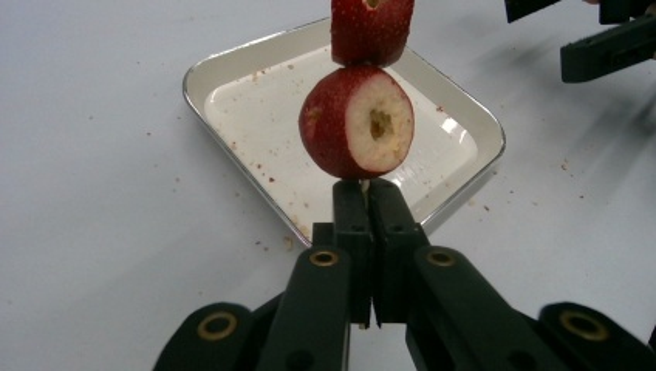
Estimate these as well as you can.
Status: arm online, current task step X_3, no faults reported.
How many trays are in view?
One
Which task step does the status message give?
X_3
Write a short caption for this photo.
Robot gripper working over a tray
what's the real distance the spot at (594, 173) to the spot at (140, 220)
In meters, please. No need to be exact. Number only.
0.28
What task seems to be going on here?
The robot seems to be handling cut apple pieces over a tray, perhaps putting them on a stick.
